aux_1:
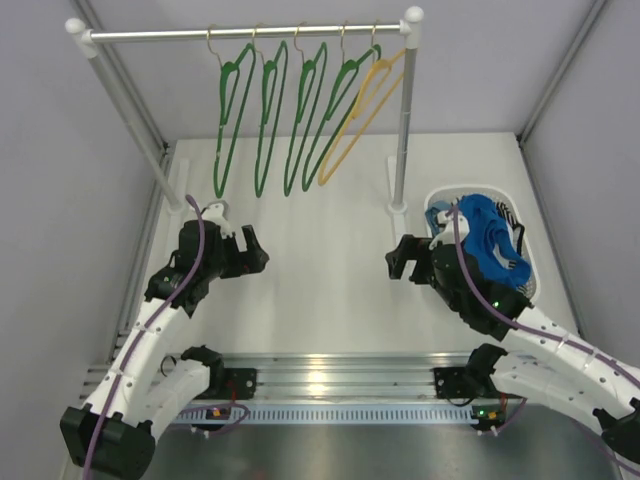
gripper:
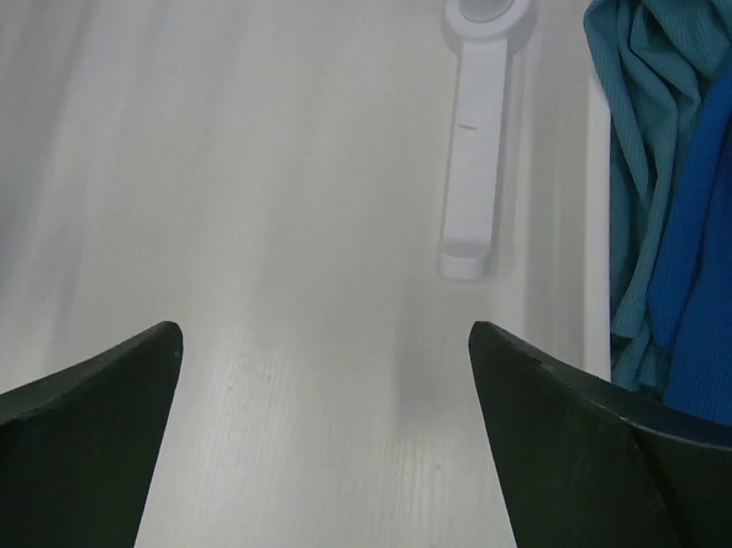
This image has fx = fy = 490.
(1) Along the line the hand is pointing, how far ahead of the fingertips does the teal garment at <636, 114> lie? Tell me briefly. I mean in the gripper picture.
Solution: 11.2 cm ahead.
